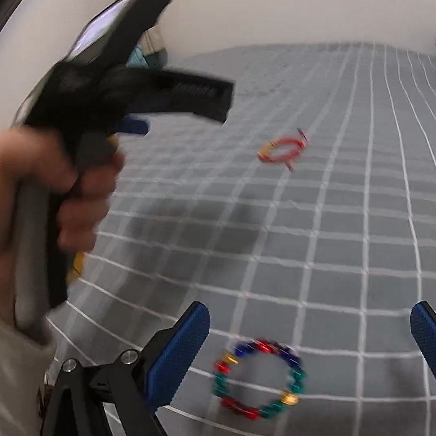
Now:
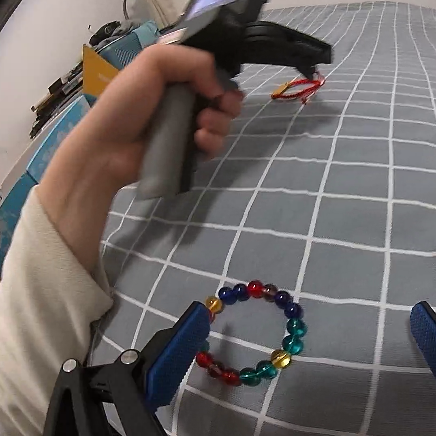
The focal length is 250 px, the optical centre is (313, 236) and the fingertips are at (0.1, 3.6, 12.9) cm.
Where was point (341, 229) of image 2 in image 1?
[326, 295]
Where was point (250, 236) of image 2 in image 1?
[252, 301]
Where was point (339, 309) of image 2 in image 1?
[329, 359]
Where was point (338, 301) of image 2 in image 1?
[328, 353]
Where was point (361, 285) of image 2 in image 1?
[345, 340]
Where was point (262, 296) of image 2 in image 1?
[267, 349]
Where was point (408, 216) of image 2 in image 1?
[380, 284]
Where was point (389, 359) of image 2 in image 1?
[372, 393]
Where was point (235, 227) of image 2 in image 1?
[237, 292]
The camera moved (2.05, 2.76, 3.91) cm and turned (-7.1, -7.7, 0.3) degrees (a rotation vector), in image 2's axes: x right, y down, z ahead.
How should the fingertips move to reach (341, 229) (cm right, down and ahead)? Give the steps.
Match in image 1: (326, 295)
Lens distortion: small
Without the rotation = (326, 295) rotated by (7.1, 7.7, -0.3) degrees = (360, 264)
Parallax in y = 264 - 229 = 35 px
Pixels from centre = 264 - 236 = 28 px
Depth = (focal length · move down - pixels from centre · move ahead) / parallax = (250 · 2.76 - 28 · 3.91) / 35 = (690 - 109.48) / 35 = 580.52 / 35 = 16.6 cm
Right of the camera = (x - centre x) · depth / focal length = (341 - 313) · 16.6 / 250 = 1.9 cm
Down from the camera = (y - centre y) · depth / focal length = (229 - 236) · 16.6 / 250 = -0.5 cm
From the fingertips = (right, down, depth) - fingertips = (1.9, -0.5, 16.6) - (0.1, 3.6, 12.9) = (1.8, -4.1, 3.7) cm
Would closing now pinch that exact spot? no
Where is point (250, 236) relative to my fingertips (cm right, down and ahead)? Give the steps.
Match in image 1: (252, 301)
Lens distortion: small
Without the rotation = (252, 301) rotated by (7.1, 7.7, -0.3) degrees = (288, 268)
Parallax in x = 288 - 250 = 38 px
Pixels from centre = 288 - 313 = -25 px
Depth = (focal length · move right - pixels from centre · move ahead) / parallax = (250 · 2.05 - (-25) · 3.91) / 38 = (512.5 - (-97.75)) / 38 = 610.25 / 38 = 16.1 cm
Right of the camera = (x - centre x) · depth / focal length = (250 - 313) · 16.1 / 250 = -4.1 cm
Down from the camera = (y - centre y) · depth / focal length = (236 - 236) · 16.1 / 250 = 0.0 cm
From the fingertips = (right, down, depth) - fingertips = (-4.1, 0.0, 16.1) - (0.1, 3.6, 12.9) = (-4.2, -3.6, 3.2) cm
Would closing now pinch that exact spot? no
